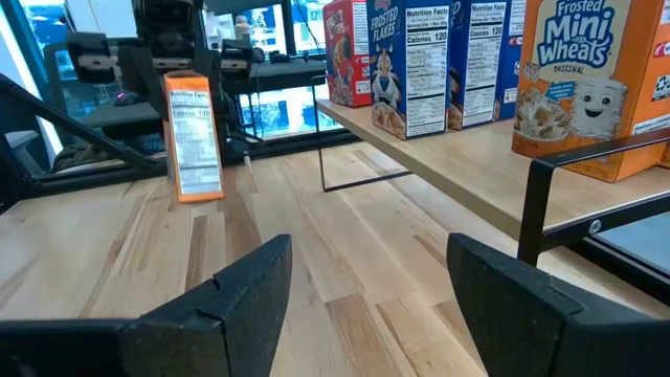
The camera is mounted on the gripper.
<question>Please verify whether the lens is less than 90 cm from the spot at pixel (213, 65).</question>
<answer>Yes.</answer>
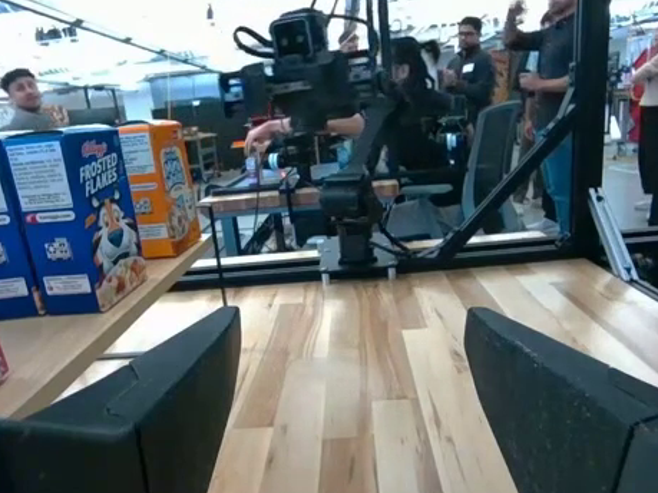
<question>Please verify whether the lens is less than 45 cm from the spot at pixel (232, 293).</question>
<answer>No.</answer>
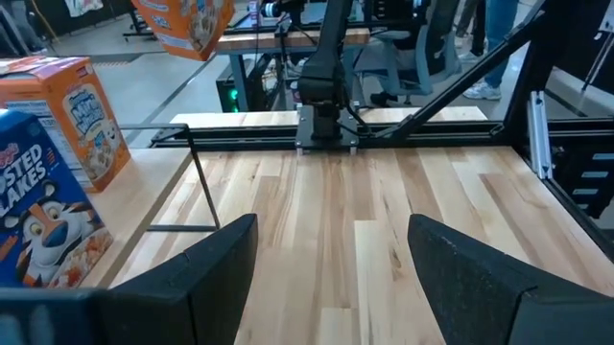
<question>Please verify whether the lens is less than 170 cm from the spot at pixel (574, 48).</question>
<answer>No.</answer>
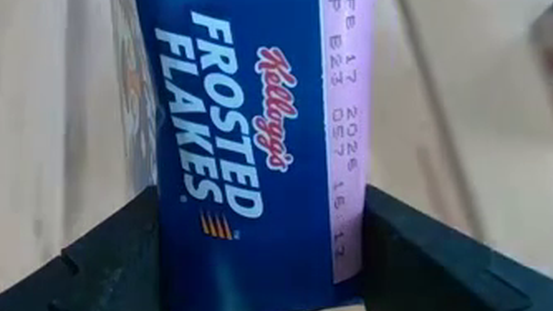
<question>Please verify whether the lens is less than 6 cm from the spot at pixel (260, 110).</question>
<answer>No.</answer>
